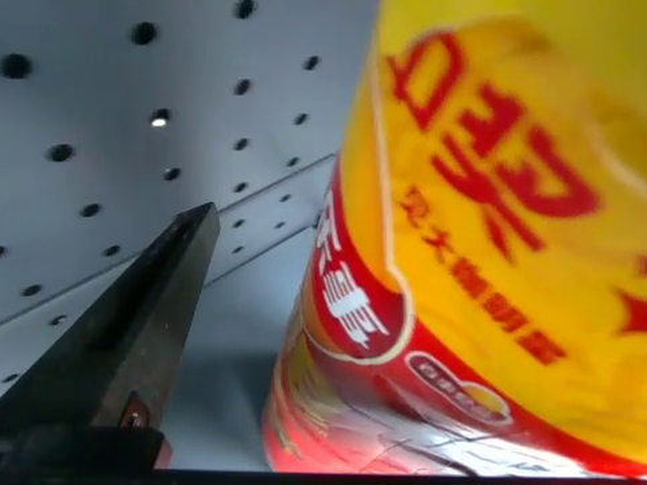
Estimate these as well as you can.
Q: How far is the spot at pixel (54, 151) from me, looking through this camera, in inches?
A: Approximately 3.9 inches
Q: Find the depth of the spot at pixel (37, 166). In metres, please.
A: Approximately 0.098 metres
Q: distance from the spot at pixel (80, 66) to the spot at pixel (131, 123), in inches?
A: Approximately 0.8 inches
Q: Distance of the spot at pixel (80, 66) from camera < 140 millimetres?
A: Yep
